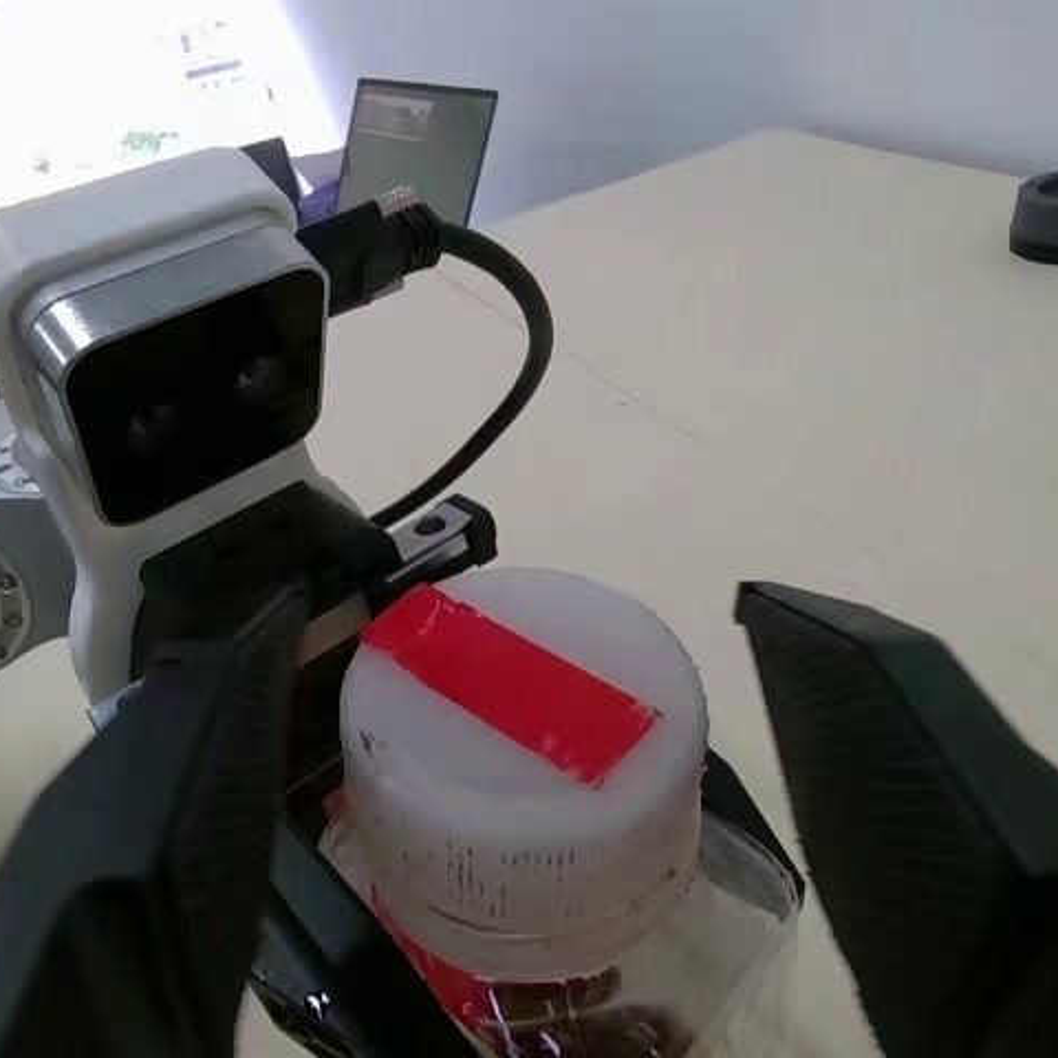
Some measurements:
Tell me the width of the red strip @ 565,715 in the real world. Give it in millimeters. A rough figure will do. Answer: 10 millimeters
